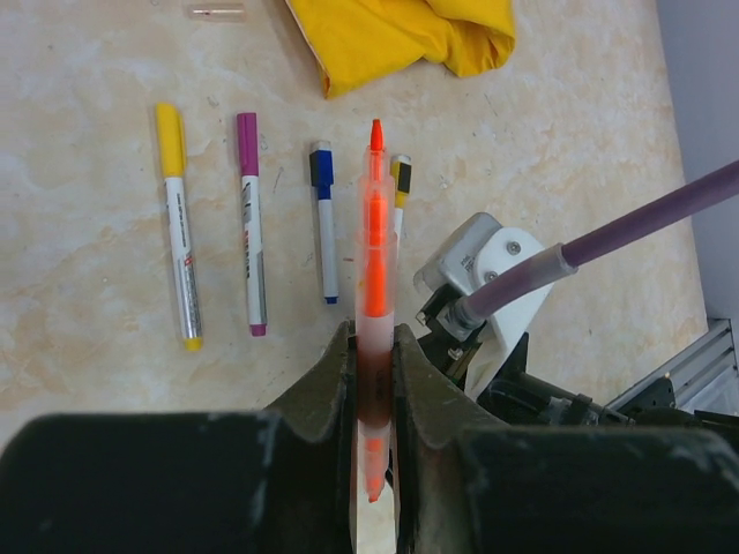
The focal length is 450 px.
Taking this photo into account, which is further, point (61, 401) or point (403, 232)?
point (403, 232)

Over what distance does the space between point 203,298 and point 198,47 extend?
153mm

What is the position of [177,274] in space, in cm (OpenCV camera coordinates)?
(-11.2, -0.2, 25.5)

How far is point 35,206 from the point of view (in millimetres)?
226

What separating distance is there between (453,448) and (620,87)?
62.9 cm

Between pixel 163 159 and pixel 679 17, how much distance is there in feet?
2.32

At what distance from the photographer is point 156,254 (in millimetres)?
256

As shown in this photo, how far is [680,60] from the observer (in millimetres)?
614

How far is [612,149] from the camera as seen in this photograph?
0.53 metres

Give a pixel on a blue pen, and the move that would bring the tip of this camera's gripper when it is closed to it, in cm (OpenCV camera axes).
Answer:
(325, 221), offset (-3.5, -5.8, 15.7)

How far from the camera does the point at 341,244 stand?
12.68 inches

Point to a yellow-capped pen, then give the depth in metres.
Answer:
(179, 225), 0.254 metres

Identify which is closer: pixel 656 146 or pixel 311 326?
pixel 311 326

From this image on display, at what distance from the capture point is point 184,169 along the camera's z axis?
266 millimetres

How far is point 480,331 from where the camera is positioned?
172 millimetres

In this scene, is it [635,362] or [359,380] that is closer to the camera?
[359,380]

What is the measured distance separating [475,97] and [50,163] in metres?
0.33

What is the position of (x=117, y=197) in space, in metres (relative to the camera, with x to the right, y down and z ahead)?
(-0.142, -0.044, 0.247)

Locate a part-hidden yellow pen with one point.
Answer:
(401, 191)

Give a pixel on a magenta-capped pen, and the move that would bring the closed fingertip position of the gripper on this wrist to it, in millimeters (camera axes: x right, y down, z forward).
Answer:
(251, 225), offset (-77, -51, 128)

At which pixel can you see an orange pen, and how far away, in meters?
(375, 221), 0.095 meters

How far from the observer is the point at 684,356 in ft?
1.96
